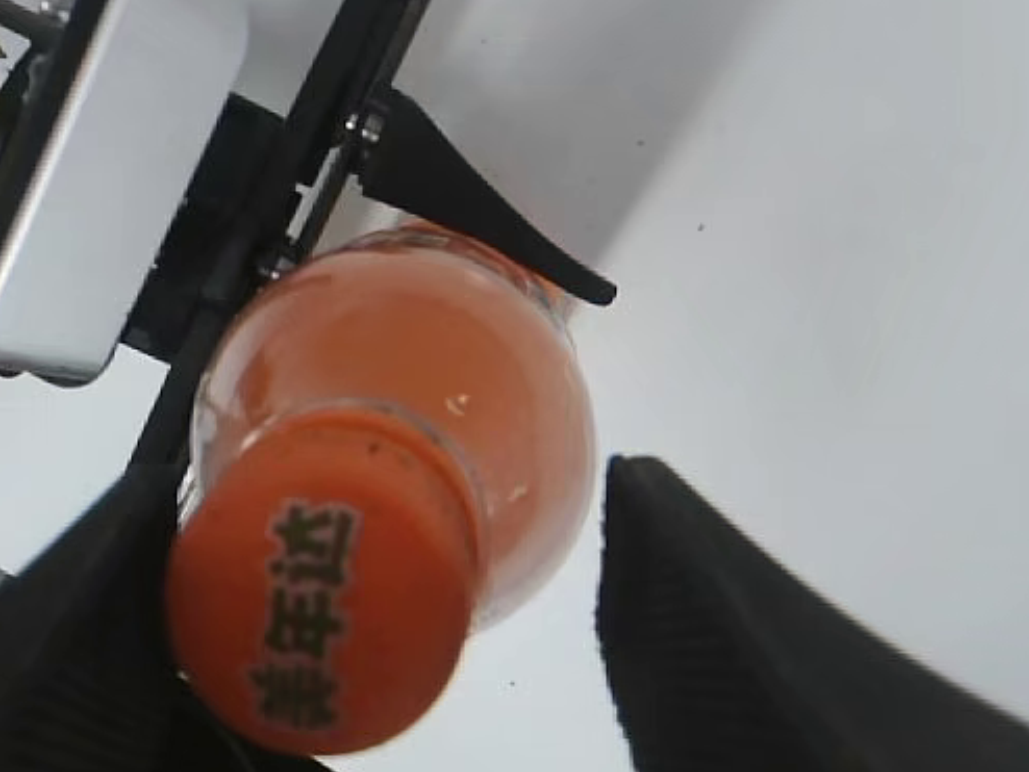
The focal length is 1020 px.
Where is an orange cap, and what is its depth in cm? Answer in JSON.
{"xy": [325, 571], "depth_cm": 9.7}
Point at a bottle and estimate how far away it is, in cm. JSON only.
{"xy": [390, 435], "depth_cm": 10.4}
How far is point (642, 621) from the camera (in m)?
0.10
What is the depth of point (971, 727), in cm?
6.9
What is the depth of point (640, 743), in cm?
10.5
